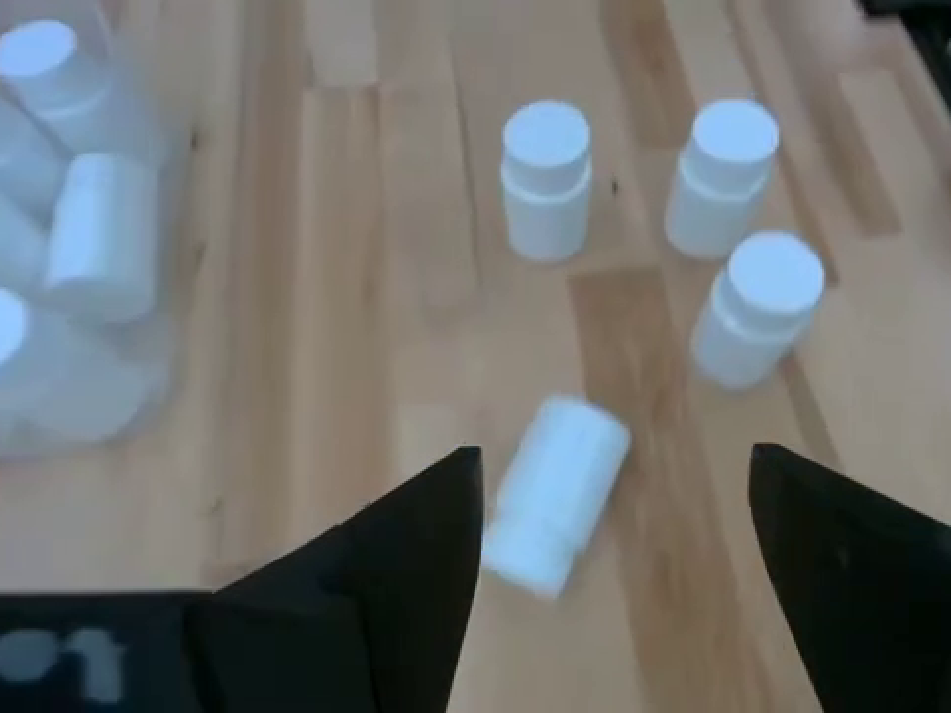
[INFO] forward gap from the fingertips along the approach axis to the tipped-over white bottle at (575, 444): 4.8 in
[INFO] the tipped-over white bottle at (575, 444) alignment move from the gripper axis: 0.3 in to the left, then 2.2 in down
